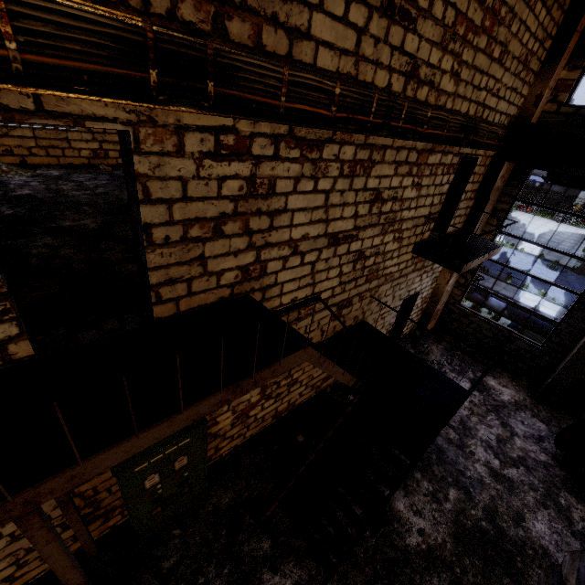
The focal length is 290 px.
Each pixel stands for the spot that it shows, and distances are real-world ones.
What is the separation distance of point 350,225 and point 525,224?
3909 cm

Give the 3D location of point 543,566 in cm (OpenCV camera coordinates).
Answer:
(495, 540, 577)

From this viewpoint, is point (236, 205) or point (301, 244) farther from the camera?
point (301, 244)

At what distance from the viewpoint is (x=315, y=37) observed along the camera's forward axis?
11.1 feet

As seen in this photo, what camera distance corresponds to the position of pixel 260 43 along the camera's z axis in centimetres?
303

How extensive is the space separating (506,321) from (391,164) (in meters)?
13.1

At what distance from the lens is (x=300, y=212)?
4.57m

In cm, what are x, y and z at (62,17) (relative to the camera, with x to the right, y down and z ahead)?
(-160, -191, 204)

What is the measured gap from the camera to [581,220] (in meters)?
38.4

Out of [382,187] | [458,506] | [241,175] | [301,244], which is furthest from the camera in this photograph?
[458,506]

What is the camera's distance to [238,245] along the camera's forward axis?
4094 mm

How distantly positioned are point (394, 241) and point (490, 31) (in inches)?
167

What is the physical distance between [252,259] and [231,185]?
1159mm

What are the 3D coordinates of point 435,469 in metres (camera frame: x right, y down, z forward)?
(3.49, 4.32, 7.14)

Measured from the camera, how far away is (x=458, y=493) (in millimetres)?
6730

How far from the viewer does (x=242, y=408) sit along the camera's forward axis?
247 inches

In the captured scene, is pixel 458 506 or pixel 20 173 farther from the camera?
pixel 20 173

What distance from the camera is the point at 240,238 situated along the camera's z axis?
4062mm

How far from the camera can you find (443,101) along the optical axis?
5660mm

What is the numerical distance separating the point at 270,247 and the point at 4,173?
8519 mm

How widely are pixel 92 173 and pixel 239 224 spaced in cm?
828

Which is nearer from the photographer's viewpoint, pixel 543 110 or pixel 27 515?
pixel 27 515

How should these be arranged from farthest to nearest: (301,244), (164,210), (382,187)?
(382,187) > (301,244) > (164,210)
